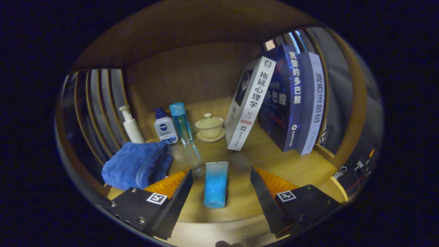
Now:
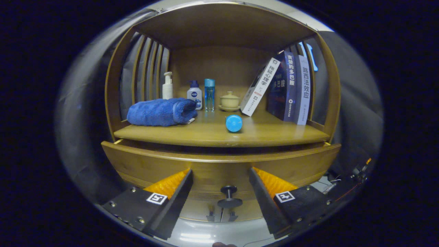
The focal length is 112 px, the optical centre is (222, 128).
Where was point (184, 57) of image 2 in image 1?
[141, 73]
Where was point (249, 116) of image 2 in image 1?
[238, 150]
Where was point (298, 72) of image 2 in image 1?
[307, 81]
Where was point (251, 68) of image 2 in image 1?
[232, 70]
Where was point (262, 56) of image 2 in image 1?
[244, 49]
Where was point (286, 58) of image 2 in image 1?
[288, 57]
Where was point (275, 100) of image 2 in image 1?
[270, 117]
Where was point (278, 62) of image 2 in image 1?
[273, 63]
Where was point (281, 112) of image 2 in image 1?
[280, 137]
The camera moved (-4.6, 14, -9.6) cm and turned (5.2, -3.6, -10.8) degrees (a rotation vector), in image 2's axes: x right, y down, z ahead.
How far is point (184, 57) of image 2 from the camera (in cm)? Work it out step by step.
Same point in image 1: (141, 73)
Lens distortion: too large to triangulate
Estimated depth ≈ 40.5 cm
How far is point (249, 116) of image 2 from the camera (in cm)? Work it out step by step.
Same point in image 1: (238, 150)
Lens distortion: too large to triangulate
Estimated depth ≈ 35.9 cm
